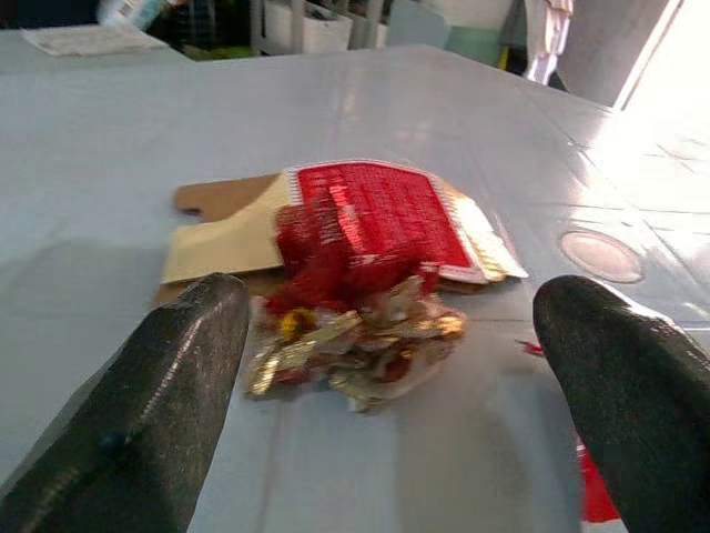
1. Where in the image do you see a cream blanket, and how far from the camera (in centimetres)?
Not in this picture.
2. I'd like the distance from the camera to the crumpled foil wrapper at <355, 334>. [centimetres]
Roughly 13.3 centimeters.
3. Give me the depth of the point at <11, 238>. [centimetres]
Roughly 19.1 centimeters.
